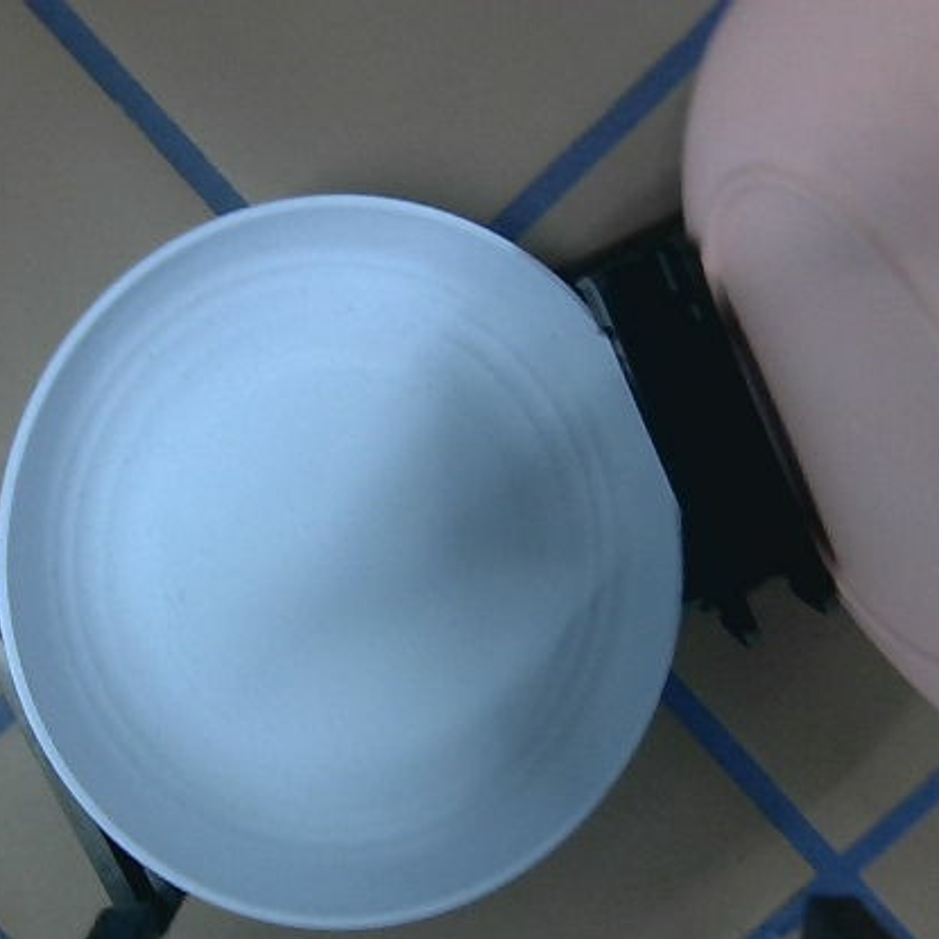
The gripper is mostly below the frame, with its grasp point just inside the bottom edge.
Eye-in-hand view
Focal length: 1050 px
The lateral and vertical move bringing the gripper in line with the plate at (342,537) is 0.028 m left and 0.043 m up.
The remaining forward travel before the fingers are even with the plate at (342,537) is 0.157 m.
